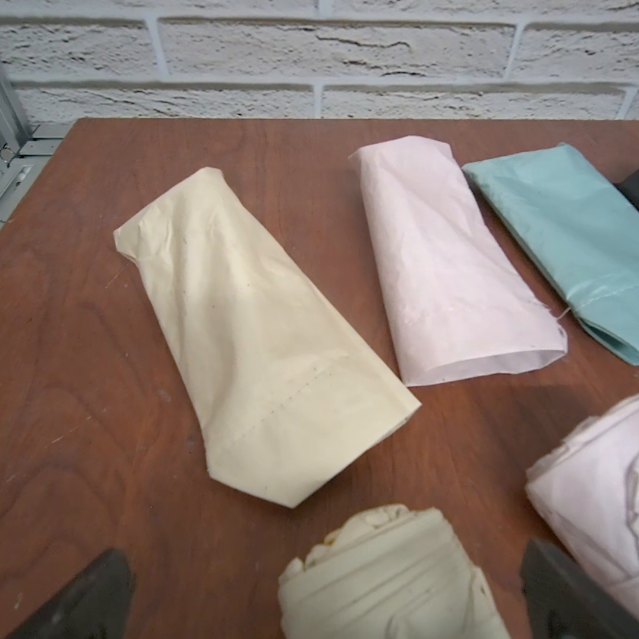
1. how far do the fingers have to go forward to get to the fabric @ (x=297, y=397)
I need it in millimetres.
About 75 millimetres, forward only.
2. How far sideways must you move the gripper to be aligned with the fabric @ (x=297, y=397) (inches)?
I'd say 0.5 inches to the left.
